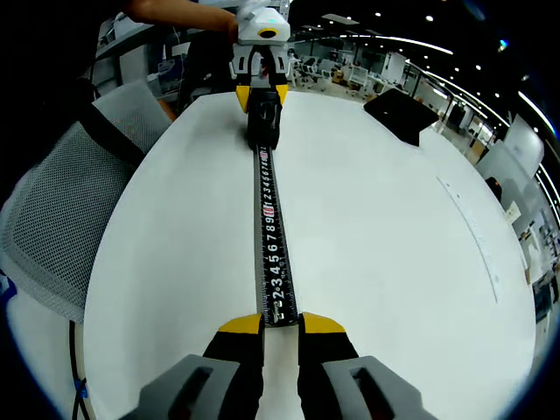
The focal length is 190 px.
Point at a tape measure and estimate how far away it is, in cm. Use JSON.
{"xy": [278, 308], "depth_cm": 11.8}
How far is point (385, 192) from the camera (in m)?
0.23
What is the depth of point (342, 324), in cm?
12.7
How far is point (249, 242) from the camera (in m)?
0.16
